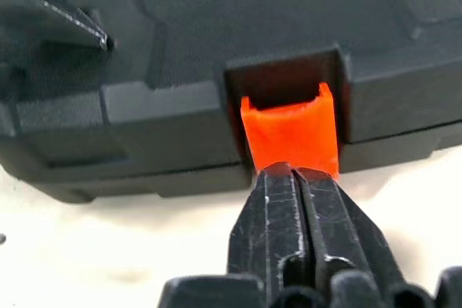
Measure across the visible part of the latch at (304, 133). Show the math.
Physical size ≈ 2.8 cm
Edge pixels: (248, 139), (336, 130)
Size in the image = √((336 − 248)² + (139 − 130)²) = 88 px
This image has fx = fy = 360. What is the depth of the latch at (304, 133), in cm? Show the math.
Depth = focal length × physical size ÷ size in the image = 360 × 2.8 ÷ 88 = 11.5 cm
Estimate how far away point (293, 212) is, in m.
0.07
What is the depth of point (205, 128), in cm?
11.7
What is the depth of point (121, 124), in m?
0.12
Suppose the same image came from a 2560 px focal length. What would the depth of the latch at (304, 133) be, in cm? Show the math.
Depth = focal length × physical size ÷ size in the image = 2560 × 2.8 ÷ 88 = 81.5 cm
